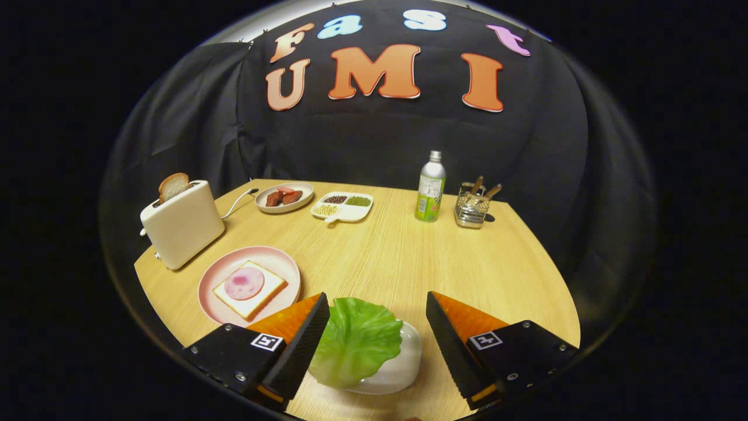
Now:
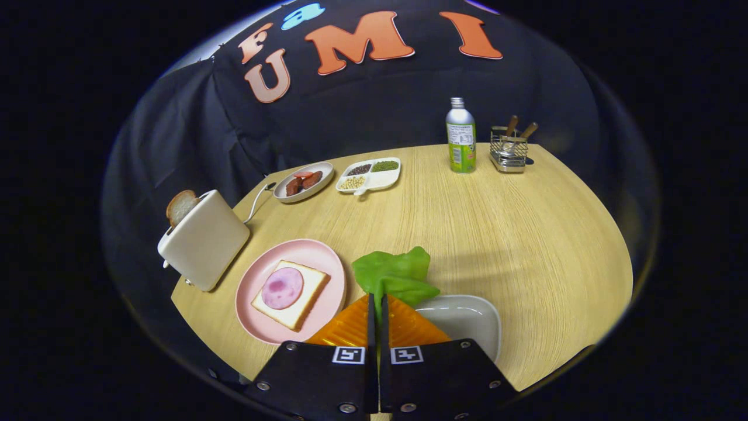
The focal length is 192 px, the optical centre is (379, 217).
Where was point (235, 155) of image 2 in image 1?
[230, 150]
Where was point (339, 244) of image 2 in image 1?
[301, 259]
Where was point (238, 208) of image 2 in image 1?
[220, 203]
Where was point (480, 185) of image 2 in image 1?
[435, 234]
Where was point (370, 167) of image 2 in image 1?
[346, 199]
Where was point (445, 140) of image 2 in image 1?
[417, 189]
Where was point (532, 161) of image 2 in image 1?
[493, 219]
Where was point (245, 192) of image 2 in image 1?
[229, 188]
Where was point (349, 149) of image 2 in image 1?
[332, 177]
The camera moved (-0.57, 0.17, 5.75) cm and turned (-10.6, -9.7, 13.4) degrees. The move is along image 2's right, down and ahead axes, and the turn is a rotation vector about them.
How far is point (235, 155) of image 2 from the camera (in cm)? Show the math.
Same point in image 1: (230, 150)
Lens distortion: too large to triangulate
Depth by eye ≈ 86.8 cm
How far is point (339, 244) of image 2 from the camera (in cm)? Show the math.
Same point in image 1: (301, 259)
Lens distortion: too large to triangulate
Depth by eye ≈ 32.9 cm
